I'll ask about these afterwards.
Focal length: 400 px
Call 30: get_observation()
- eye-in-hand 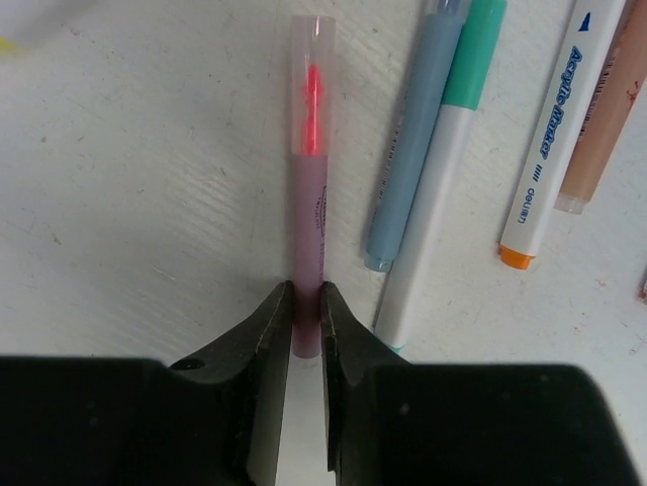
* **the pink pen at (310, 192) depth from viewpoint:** 0.13 meters.
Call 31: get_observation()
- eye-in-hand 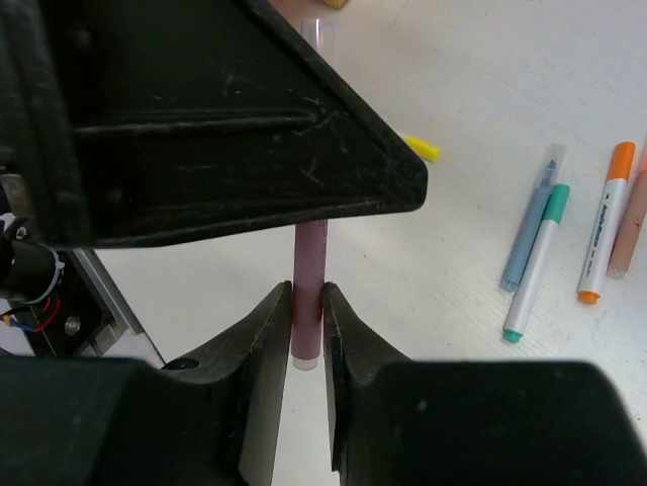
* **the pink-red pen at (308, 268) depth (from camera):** 0.14 meters.
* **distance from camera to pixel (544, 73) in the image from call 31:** 0.33 meters.
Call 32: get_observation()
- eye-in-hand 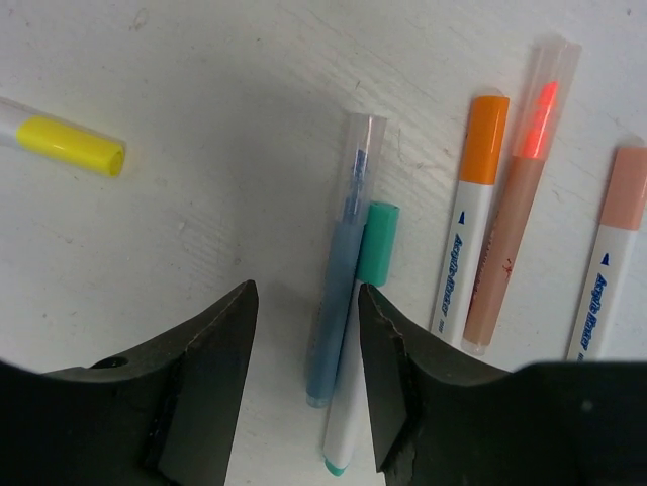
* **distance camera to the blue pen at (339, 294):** 0.15 meters.
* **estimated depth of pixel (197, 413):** 0.08 meters.
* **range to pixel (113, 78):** 0.13 meters.
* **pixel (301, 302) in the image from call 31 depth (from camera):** 0.14 meters.
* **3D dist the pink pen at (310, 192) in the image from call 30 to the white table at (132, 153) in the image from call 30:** 0.06 meters.
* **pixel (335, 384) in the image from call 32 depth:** 0.17 meters.
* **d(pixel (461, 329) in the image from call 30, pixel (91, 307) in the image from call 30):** 0.14 meters.
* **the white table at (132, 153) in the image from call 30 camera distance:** 0.13 meters.
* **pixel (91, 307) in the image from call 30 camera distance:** 0.15 meters.
